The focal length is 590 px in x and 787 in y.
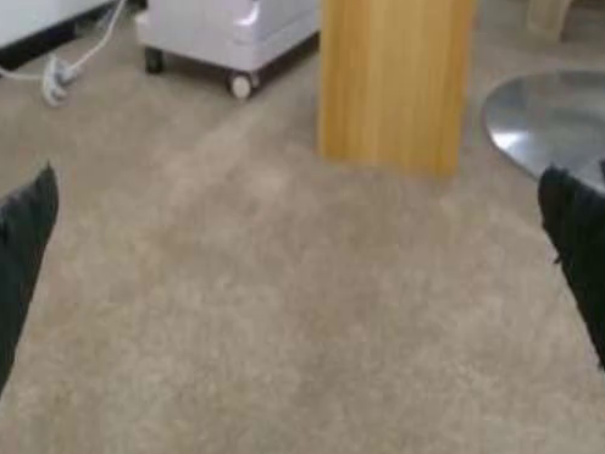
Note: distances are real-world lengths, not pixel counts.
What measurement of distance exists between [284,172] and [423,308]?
34.4 centimetres

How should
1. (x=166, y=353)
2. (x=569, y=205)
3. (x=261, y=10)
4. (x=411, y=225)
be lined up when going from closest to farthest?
(x=569, y=205), (x=166, y=353), (x=411, y=225), (x=261, y=10)

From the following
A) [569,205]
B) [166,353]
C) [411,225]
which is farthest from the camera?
[411,225]

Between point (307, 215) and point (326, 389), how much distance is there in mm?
300

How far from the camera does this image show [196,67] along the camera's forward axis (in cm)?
137.3

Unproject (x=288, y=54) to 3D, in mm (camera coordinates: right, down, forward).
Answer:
(-38, -321, 1439)

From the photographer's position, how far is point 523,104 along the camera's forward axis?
1202mm

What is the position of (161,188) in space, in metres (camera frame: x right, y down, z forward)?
(-0.234, -0.049, 0.958)

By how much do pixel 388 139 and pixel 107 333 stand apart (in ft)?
1.727

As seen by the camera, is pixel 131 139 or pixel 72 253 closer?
pixel 72 253

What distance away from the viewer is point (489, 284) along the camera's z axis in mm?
798

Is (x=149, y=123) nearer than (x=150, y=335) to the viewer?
No

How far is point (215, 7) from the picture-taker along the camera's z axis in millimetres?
1184

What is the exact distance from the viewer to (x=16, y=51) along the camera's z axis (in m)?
1.359

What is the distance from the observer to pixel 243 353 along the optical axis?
68.6 cm

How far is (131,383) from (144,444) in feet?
0.242

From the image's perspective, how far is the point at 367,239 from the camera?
2.840 feet

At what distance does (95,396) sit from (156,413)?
7.2 cm

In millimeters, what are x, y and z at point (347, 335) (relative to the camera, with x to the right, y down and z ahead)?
(51, 95, 717)

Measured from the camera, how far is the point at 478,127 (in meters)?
1.152

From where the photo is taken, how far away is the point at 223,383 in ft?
2.142

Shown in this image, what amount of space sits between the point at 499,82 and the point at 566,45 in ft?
1.065

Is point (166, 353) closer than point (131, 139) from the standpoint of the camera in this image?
Yes
